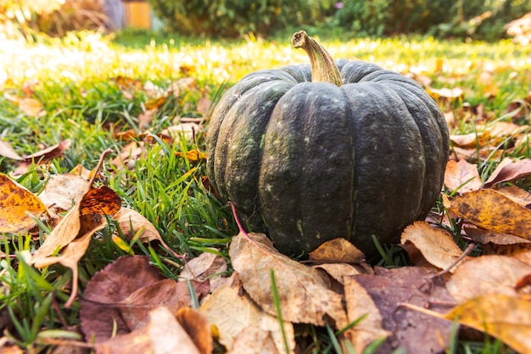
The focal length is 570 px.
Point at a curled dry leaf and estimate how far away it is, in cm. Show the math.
Location: (289, 283)
Endpoints: (231, 244), (345, 325)
Size in pixels = sqrt((345 - 231)^2 + (325 - 244)^2) = 140 px
Physical size ≈ 9.6 cm
Distance = focal length * physical size / size in pixels = 570 * 9.6 / 140 = 39.1 cm
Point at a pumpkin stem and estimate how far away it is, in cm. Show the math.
Location: (318, 59)
Endpoints: (297, 32), (338, 85)
Size in pixels = sqrt((338 - 297)^2 + (85 - 32)^2) = 67 px
Physical size ≈ 5.7 cm
Distance = focal length * physical size / size in pixels = 570 * 5.7 / 67 = 48.5 cm
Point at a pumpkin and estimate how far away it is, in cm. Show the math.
Location: (327, 152)
Endpoints: (207, 145), (446, 159)
Size in pixels = sqrt((446 - 207)^2 + (159 - 145)^2) = 239 px
Physical size ≈ 18.2 cm
Distance = focal length * physical size / size in pixels = 570 * 18.2 / 239 = 43.4 cm
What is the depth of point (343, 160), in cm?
41.7
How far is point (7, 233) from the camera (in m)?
0.462
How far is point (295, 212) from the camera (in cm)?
43.4
